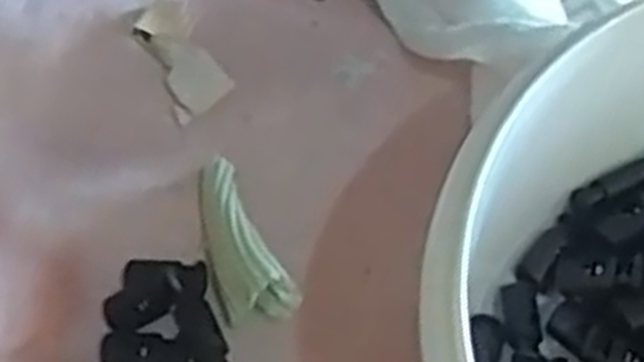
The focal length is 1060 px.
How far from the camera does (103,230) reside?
10.96 inches

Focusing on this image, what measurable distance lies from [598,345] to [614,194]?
0.129ft

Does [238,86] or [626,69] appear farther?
[238,86]

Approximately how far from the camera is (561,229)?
0.880ft

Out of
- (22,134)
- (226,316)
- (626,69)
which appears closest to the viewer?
(626,69)

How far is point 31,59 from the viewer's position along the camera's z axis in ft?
0.988

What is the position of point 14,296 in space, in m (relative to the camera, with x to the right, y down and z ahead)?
(-0.079, 0.030, 0.269)

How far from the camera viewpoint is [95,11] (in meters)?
0.304

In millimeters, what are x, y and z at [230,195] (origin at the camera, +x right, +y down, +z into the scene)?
(-23, 4, 271)

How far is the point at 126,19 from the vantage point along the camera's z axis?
0.303 metres

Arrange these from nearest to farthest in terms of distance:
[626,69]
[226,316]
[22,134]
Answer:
1. [626,69]
2. [226,316]
3. [22,134]

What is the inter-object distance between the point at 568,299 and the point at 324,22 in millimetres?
110

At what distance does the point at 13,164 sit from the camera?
0.946 ft

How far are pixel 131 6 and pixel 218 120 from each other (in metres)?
0.047

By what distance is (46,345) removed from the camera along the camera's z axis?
0.855 ft

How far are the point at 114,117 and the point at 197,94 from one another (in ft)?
0.081

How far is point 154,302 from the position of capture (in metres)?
0.261

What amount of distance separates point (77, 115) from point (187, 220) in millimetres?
47

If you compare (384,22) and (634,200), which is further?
(384,22)

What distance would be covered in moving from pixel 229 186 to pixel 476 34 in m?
0.075

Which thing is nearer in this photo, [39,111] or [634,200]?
[634,200]

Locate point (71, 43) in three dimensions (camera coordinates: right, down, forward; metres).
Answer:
(-0.072, -0.039, 0.302)

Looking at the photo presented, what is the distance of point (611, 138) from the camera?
0.259m
